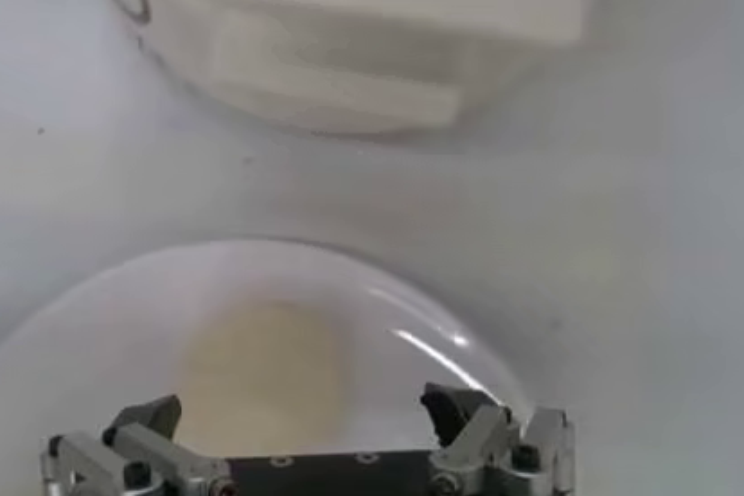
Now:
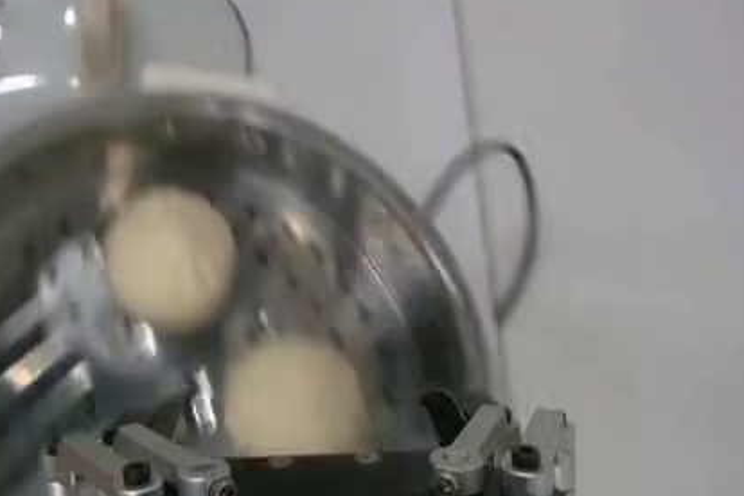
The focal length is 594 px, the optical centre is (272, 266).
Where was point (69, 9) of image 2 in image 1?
out of view
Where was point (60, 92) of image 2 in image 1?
out of view
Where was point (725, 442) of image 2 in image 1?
out of view
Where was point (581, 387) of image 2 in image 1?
out of view
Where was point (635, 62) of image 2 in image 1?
out of view
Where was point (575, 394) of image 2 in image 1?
out of view
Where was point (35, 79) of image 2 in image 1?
out of view
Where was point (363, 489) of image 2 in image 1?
on the gripper
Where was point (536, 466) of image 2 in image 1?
on the gripper
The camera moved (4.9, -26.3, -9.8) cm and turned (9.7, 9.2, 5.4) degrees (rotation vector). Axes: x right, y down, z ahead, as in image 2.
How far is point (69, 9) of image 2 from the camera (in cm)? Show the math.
In image 1: out of view, so can't triangulate
Estimated depth ≈ 56.9 cm
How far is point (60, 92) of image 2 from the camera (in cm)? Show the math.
In image 1: out of view, so can't triangulate
Estimated depth ≈ 54.3 cm
